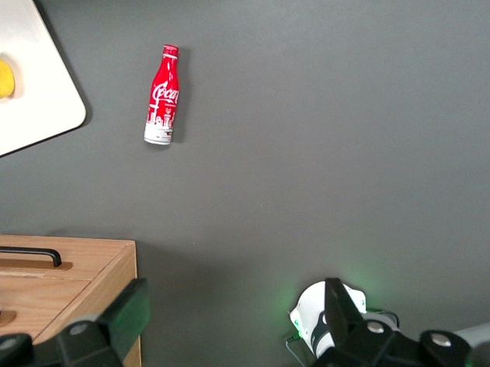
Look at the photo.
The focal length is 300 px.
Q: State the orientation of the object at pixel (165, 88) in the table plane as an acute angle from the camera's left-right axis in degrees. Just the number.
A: 78
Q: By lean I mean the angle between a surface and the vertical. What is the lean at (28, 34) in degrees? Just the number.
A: 88
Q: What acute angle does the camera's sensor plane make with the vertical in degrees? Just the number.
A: 75
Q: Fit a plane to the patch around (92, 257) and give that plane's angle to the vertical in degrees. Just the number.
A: 2
